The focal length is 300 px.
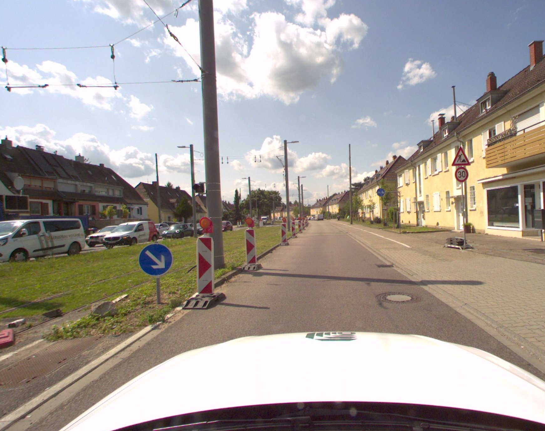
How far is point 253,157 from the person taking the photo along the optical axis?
29195mm

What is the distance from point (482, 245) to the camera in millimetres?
10932

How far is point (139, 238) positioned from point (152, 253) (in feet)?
63.4

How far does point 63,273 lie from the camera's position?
11.9m

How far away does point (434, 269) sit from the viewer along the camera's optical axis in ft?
24.2

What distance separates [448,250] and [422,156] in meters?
17.1

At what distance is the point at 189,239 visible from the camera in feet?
91.9

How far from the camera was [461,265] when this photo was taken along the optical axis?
24.9 feet

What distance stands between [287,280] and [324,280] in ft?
2.92

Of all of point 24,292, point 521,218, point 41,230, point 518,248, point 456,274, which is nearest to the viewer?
point 456,274

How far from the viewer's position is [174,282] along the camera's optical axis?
7.94 m

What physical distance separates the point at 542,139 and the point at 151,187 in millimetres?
68362

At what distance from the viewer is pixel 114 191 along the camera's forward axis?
52068mm

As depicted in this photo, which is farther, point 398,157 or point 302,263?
point 398,157

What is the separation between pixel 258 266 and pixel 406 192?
26.2 m

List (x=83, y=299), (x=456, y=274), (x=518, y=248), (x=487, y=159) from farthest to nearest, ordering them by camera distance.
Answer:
(x=487, y=159), (x=518, y=248), (x=83, y=299), (x=456, y=274)

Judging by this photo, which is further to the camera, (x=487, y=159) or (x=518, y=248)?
(x=487, y=159)

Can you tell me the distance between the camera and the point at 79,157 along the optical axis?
167 feet

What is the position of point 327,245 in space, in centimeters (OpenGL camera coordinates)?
(297, -153, -1553)

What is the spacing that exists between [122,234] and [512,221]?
23.7m

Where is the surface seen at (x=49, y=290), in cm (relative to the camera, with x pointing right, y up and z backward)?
(-531, -183, -865)

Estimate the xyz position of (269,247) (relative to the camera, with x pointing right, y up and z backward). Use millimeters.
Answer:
(0, -1519, -14929)

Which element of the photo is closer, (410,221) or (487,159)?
(487,159)
